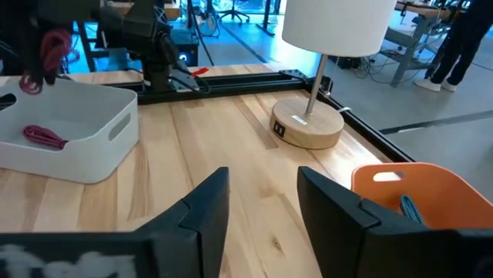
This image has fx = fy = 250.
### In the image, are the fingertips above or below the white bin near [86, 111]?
below

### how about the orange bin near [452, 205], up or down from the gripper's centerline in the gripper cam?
down

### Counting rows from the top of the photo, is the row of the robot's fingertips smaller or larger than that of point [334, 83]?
larger

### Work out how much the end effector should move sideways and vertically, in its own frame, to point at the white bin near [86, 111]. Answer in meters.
left by 0.280 m; down by 0.051 m

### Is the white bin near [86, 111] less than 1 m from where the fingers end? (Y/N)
Y

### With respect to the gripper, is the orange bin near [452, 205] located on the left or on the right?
right

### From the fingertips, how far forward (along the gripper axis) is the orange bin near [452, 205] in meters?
~0.163 m

